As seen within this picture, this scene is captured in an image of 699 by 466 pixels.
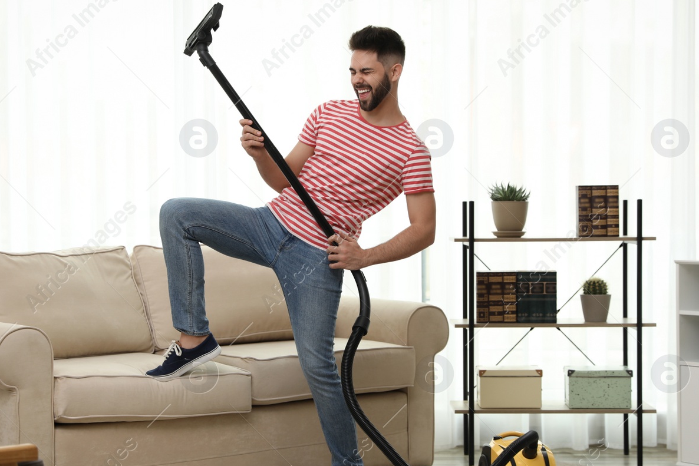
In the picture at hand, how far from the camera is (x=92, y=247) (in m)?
3.21

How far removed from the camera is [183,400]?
8.35 ft

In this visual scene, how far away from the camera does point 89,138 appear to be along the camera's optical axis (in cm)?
372

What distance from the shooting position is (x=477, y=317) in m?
3.46

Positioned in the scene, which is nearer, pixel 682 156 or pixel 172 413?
pixel 172 413

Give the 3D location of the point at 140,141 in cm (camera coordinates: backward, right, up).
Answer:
(-376, -98, 43)

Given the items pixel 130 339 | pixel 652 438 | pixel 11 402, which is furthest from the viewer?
pixel 652 438

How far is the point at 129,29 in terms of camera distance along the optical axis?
3.77 m

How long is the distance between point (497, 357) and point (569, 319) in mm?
432

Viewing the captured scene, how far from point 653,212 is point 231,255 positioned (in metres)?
2.24

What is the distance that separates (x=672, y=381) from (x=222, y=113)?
96.4 inches

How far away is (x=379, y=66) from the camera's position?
254 cm

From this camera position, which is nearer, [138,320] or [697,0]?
[138,320]

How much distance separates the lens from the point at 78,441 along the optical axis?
2.43m

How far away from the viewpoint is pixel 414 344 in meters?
3.06

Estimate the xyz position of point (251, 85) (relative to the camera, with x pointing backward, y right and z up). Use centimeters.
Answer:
(-381, -46, 69)

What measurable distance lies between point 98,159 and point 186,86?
0.53m

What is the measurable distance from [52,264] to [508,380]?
189 centimetres

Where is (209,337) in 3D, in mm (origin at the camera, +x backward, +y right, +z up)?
(-2569, -448, -335)

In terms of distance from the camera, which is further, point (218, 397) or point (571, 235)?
point (571, 235)

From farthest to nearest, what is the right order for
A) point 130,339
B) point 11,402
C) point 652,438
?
point 652,438 > point 130,339 > point 11,402

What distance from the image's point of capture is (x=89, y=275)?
307cm

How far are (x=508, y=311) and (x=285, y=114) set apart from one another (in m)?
1.37
